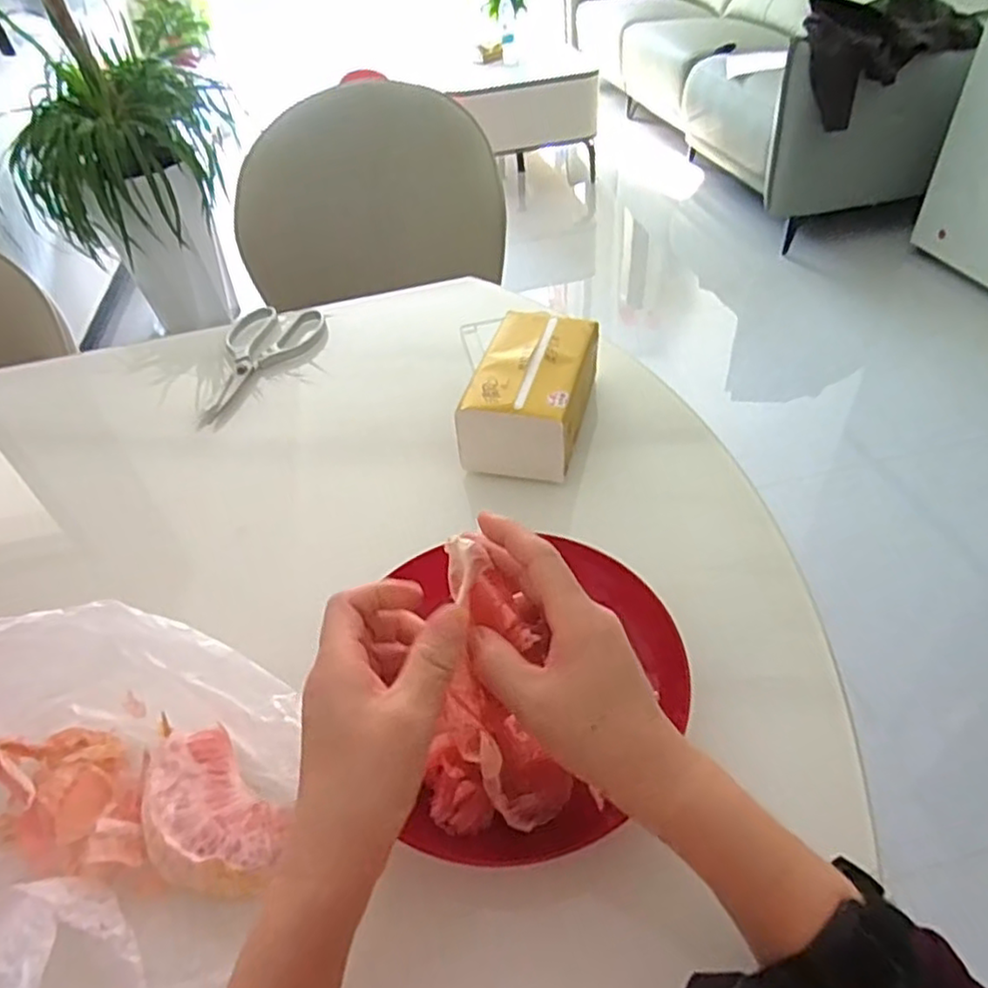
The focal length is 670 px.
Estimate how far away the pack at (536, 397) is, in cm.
58.0
